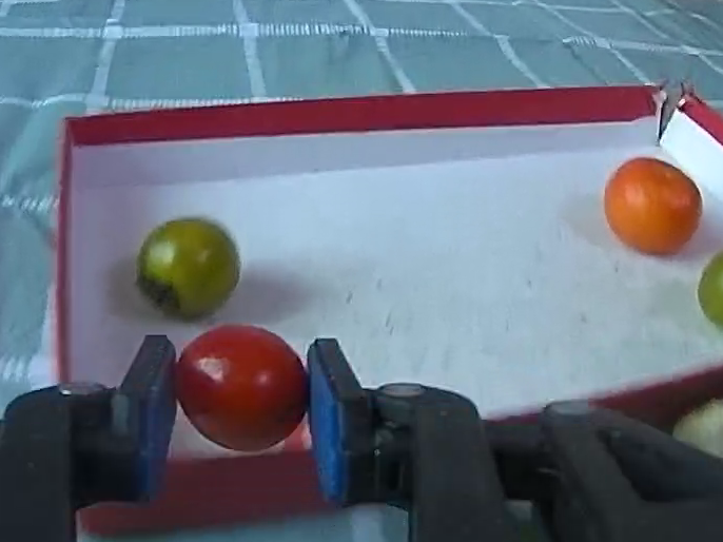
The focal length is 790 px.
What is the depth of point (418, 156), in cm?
36.1
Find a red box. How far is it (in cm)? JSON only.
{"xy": [374, 114], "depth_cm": 35.3}
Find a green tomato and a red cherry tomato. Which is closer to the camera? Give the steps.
Green tomato: pixel (190, 267), depth: about 25.0 cm
Red cherry tomato: pixel (242, 388), depth: about 13.6 cm
Comparison: 13.6 < 25.0
Closer: red cherry tomato
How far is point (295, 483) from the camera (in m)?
0.181
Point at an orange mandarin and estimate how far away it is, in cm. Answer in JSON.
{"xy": [653, 206], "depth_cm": 29.2}
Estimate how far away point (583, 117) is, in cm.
37.7
